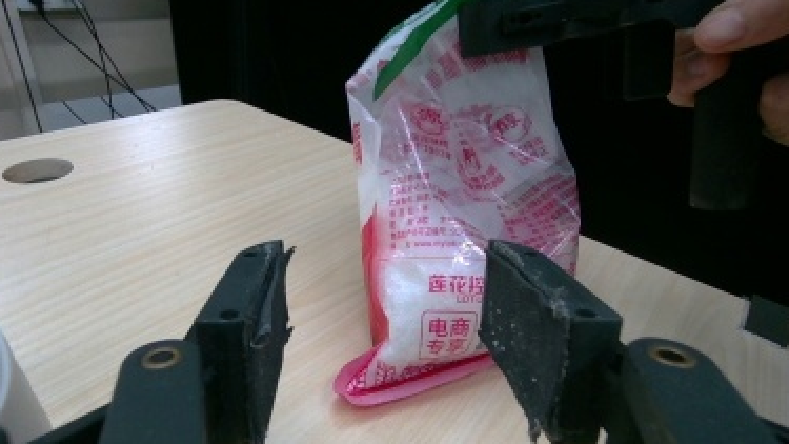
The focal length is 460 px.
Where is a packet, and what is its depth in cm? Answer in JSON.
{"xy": [466, 169], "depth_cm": 22.5}
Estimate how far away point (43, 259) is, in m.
0.271
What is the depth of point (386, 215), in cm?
22.5
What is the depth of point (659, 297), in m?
0.303
